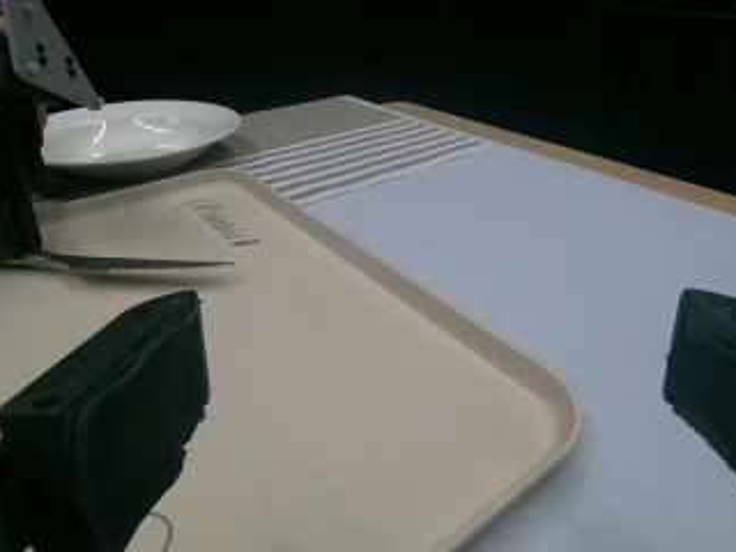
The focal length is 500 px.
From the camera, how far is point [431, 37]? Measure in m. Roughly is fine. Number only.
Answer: 1.22
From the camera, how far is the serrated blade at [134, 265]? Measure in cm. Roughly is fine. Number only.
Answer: 32
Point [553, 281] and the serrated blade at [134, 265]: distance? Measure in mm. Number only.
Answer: 264
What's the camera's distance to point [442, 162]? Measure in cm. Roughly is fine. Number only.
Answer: 50
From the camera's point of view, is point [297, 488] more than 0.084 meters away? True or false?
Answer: true
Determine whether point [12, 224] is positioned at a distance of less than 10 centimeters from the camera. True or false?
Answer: false
